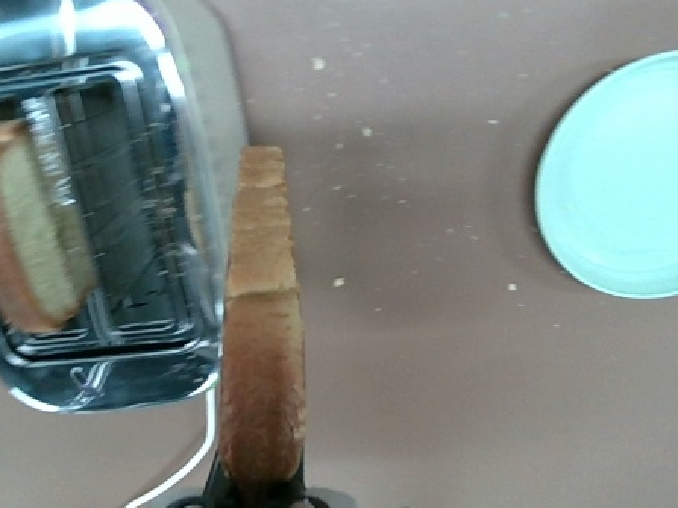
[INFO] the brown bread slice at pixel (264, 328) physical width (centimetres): 2
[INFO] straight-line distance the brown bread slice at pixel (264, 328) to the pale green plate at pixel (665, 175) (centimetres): 46
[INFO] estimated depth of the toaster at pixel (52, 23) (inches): 11
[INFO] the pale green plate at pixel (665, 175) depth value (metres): 0.47
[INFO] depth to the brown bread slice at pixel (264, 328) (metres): 0.14
